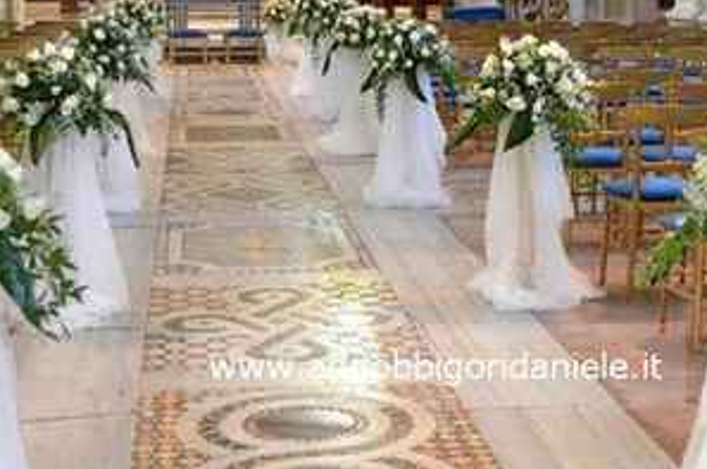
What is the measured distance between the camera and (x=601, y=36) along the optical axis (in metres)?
16.2

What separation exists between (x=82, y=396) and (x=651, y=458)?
2464mm

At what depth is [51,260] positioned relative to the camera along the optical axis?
4852mm

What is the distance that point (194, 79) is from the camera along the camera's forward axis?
2286 cm

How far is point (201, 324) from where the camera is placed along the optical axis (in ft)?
26.8

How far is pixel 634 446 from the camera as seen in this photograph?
6134mm

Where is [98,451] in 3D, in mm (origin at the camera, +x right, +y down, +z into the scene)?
(-972, 828, 6124)

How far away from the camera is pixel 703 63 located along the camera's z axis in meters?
13.2

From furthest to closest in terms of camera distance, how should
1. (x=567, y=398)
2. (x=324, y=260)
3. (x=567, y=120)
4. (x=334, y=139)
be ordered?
(x=334, y=139)
(x=324, y=260)
(x=567, y=120)
(x=567, y=398)

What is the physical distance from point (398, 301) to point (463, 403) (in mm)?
2024

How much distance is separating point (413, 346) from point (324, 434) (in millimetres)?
1437

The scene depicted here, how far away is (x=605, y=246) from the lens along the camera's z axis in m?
9.06

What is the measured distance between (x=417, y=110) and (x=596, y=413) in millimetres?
5533

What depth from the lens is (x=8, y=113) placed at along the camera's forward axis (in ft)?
26.6

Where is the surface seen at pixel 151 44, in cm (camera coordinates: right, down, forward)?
(-213, -201, 1669)

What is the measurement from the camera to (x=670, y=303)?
8.58 m

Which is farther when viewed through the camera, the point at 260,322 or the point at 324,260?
the point at 324,260

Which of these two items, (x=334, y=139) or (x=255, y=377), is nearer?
(x=255, y=377)

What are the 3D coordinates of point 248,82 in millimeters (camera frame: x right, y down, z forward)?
(-1474, -2154, 22336)

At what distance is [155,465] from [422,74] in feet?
20.3

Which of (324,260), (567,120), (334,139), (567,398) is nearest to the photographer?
(567,398)

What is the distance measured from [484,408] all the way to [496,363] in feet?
2.37
